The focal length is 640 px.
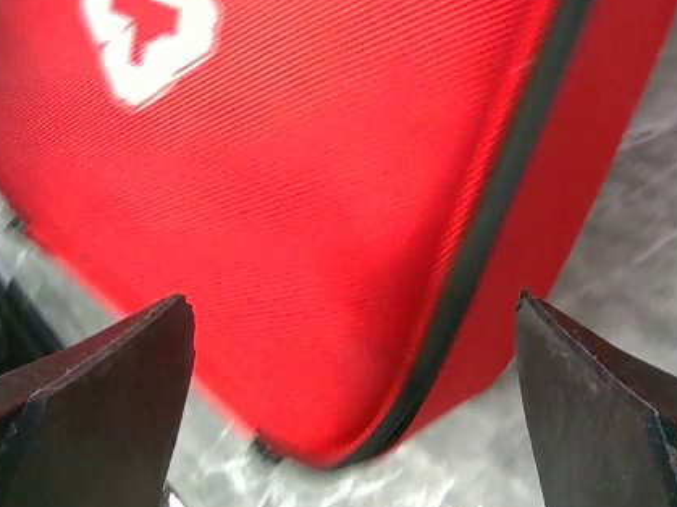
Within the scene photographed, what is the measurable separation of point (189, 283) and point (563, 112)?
12.6 cm

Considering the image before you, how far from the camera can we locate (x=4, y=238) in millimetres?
504

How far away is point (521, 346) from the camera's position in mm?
142

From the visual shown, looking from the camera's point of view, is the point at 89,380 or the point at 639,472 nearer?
the point at 639,472

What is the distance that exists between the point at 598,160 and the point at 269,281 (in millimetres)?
106

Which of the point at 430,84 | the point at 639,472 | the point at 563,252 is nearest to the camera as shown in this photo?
the point at 639,472

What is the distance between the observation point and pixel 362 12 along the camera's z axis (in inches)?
6.07

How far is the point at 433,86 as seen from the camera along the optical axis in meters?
0.15

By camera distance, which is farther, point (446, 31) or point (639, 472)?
point (446, 31)

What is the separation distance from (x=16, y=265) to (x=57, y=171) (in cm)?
28.5

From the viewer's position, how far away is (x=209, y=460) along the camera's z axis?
0.37m

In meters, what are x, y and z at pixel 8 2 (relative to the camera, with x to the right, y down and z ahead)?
(-0.131, -0.100, 0.254)

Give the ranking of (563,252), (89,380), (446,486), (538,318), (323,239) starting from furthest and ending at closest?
(446,486) → (563,252) → (323,239) → (538,318) → (89,380)

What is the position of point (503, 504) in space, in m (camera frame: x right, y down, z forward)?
(0.067, 0.102, 0.256)

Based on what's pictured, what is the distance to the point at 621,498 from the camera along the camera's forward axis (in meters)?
0.08

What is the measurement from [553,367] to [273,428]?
10.5cm

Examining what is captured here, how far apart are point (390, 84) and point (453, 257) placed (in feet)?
0.15

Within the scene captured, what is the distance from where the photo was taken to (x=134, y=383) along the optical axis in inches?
4.53

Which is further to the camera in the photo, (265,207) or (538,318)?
(265,207)

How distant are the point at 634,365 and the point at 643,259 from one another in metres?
0.13

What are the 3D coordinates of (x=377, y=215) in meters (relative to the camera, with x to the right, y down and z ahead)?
(0.010, -0.010, 0.160)

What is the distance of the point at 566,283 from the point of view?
231 millimetres

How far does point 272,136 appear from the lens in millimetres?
177
